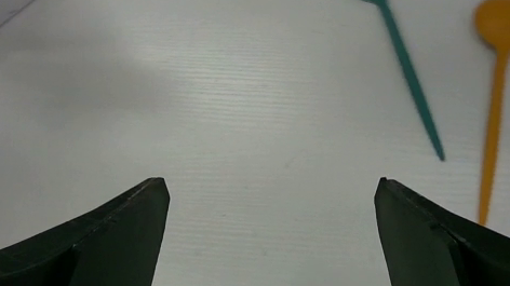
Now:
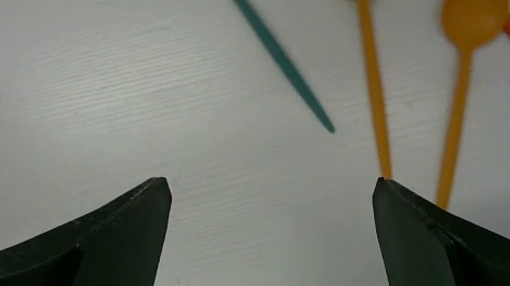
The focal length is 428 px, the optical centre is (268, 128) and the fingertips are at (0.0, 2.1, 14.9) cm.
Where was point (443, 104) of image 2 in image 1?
out of view
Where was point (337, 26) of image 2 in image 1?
[472, 70]
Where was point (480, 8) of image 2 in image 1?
out of view
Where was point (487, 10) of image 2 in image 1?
out of view
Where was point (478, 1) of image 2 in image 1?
out of view
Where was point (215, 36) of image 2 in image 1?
[359, 49]
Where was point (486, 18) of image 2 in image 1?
out of view
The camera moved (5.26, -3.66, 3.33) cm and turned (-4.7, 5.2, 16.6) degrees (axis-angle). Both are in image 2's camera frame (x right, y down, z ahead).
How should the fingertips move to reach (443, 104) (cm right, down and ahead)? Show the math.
Same point in image 1: out of view, so can't triangulate
Depth by eye ~ 27.2 cm
Right of the camera = (x - centre x) * depth / focal length = (443 - 268) * 27.2 / 428 = 11.1 cm
Down from the camera = (y - centre y) * depth / focal length = (104 - 128) * 27.2 / 428 = -1.5 cm
Offset = (right, down, depth) - fingertips = (11.1, -1.5, 27.2) - (0.0, 2.1, 14.9) = (11.1, -3.6, 12.3) cm
Between the fingers? no
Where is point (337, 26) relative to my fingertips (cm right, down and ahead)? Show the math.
Same point in image 1: (472, 70)
Lens distortion: small
Corrected for the turn = (472, 70) rotated by (4.7, -5.2, -16.6) degrees = (401, -13)
Parallax in x = 401 - 337 = 64 px
Pixels from centre = 401 - 268 = 133 px
Depth = (focal length * move right - pixels from centre * move ahead) / parallax = (428 * 5.26 - 133 * 3.33) / 64 = (2251.28 - 442.89) / 64 = 1808.39 / 64 = 28.3 cm
Right of the camera = (x - centre x) * depth / focal length = (337 - 268) * 28.3 / 428 = 4.6 cm
Down from the camera = (y - centre y) * depth / focal length = (26 - 128) * 28.3 / 428 = -6.7 cm
Offset = (right, down, depth) - fingertips = (4.6, -6.7, 28.3) - (0.0, 2.1, 14.9) = (4.6, -8.8, 13.4) cm
Between the fingers? no
